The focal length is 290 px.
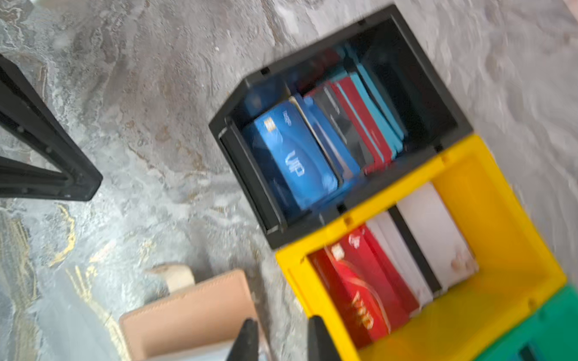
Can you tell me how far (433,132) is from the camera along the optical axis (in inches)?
10.22

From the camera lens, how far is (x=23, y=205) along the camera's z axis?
262mm

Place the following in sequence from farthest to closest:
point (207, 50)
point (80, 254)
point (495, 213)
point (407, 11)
1. point (407, 11)
2. point (207, 50)
3. point (80, 254)
4. point (495, 213)

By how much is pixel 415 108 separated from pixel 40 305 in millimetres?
371

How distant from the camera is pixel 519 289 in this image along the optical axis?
22.8 centimetres

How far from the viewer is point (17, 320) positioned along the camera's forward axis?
24.8 cm

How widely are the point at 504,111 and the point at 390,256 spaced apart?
0.212 meters

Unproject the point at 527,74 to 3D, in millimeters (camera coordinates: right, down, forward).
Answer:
(279, -117, 336)

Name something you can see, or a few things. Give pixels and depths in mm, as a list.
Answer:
- holder (188, 317): 242 mm

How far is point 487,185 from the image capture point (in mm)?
230

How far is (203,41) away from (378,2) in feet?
0.676

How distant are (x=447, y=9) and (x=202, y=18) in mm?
287

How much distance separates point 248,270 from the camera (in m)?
0.274

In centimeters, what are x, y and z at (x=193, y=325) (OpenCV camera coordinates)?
(-7.9, 11.2, 24.1)

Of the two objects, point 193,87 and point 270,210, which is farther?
point 193,87

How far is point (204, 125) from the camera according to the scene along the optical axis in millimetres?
290

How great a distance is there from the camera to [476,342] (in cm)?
21.0

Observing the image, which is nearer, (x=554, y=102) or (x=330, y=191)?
(x=330, y=191)
